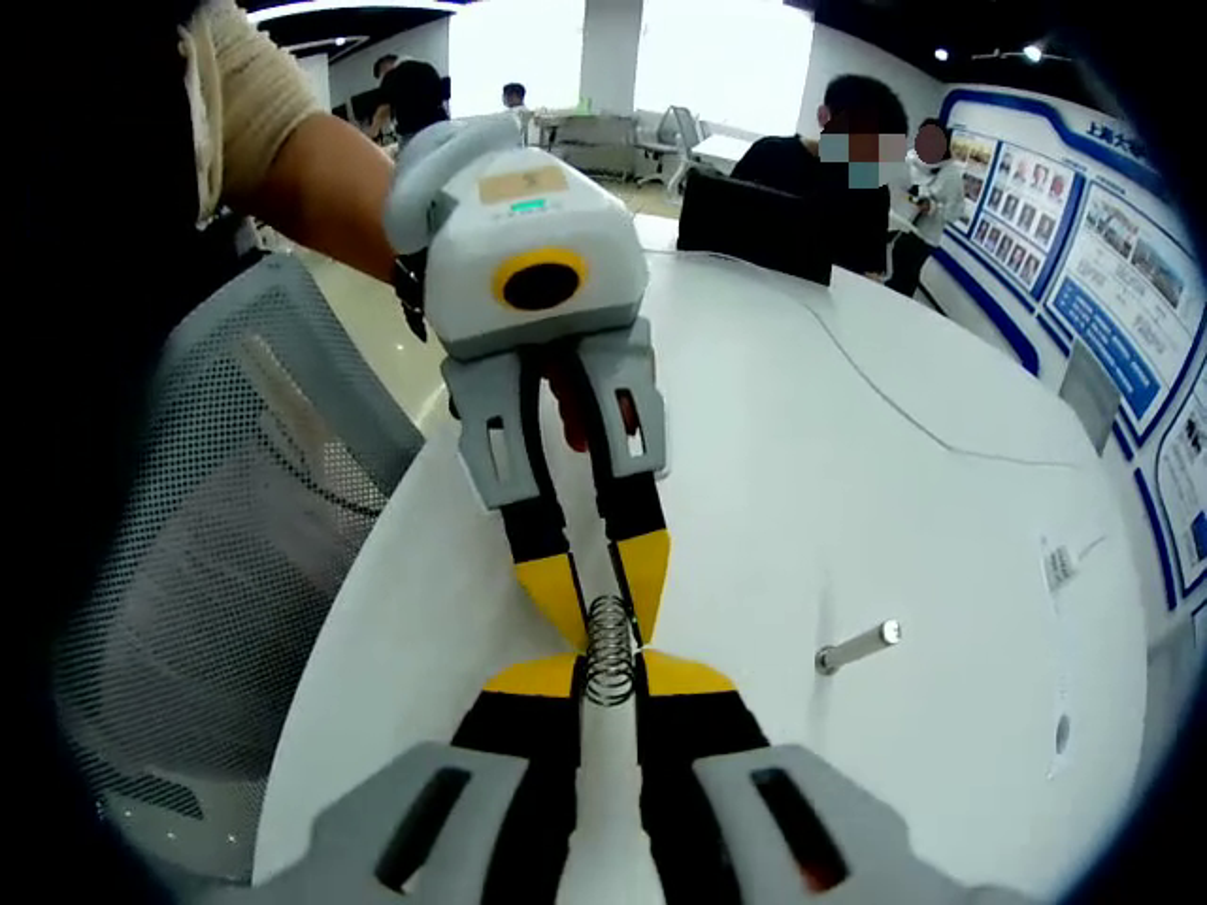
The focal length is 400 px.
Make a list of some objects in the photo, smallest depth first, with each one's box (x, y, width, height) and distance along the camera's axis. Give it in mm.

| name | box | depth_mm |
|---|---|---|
| silver metal cylinder | [815, 620, 86, 55] | 166 |
| black laptop | [677, 170, 157, 115] | 412 |
| gray mesh chair | [634, 109, 45, 76] | 3058 |

